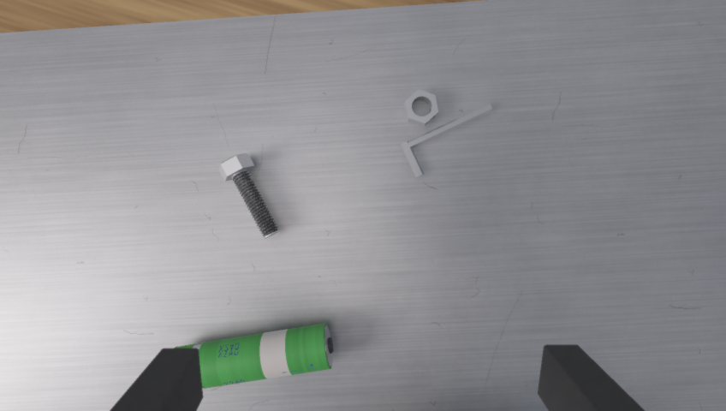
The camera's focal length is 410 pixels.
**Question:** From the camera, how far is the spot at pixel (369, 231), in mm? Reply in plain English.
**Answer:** Somewhere near 181 millimeters.

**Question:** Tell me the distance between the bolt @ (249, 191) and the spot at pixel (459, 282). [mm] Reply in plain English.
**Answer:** It's about 98 millimeters.

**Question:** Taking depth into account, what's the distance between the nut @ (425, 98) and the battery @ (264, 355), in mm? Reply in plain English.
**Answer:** Best guess: 125 millimeters.

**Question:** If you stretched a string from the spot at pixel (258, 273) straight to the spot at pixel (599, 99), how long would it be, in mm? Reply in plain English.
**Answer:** Close to 167 millimeters.

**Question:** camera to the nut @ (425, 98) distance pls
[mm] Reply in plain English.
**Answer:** It's 177 millimeters away.

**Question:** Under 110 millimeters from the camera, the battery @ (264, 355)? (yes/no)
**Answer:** No

